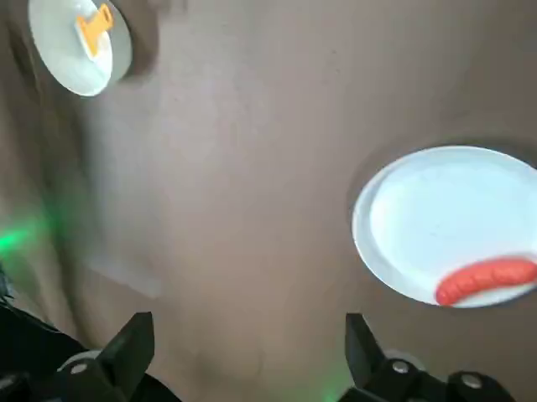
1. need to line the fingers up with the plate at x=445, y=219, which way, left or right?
right
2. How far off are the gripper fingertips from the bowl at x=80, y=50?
42.2 cm
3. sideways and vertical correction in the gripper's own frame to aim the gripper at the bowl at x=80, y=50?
23.2 cm to the left, 21.6 cm up
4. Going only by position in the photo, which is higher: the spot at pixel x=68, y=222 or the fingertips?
the spot at pixel x=68, y=222
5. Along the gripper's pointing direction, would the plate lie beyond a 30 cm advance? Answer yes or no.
no
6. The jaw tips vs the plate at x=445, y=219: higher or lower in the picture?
lower
